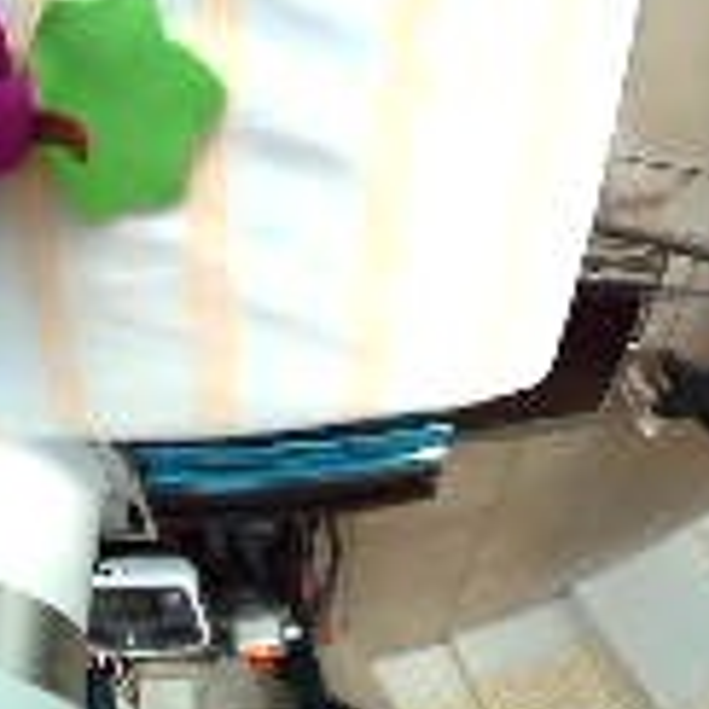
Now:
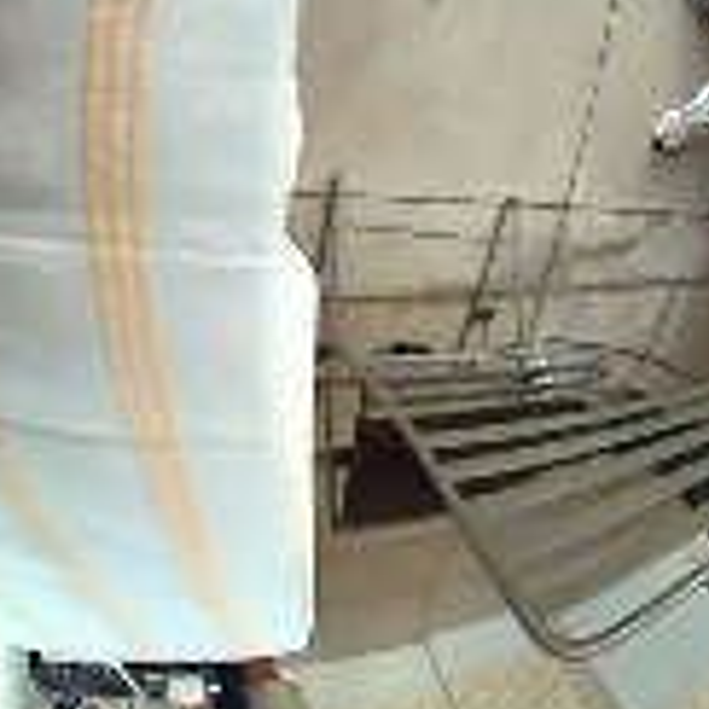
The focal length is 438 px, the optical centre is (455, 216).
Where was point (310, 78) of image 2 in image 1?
hidden
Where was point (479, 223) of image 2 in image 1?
hidden
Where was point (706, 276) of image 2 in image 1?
out of view
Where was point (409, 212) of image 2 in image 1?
hidden
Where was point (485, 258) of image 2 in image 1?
hidden
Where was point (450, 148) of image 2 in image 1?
hidden
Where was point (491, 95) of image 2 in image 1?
hidden
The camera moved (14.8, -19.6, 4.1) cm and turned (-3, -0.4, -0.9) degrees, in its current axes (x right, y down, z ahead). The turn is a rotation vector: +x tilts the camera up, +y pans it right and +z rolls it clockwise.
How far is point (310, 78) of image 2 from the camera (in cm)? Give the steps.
Same point in image 1: hidden, so can't triangulate
Estimated depth ≈ 76.4 cm
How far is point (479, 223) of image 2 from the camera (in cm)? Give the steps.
Same point in image 1: hidden, so can't triangulate
Estimated depth ≈ 102.5 cm
